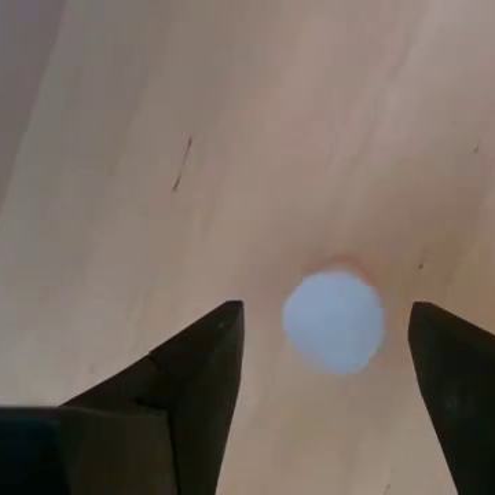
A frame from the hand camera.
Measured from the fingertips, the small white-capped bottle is 0.8cm away.
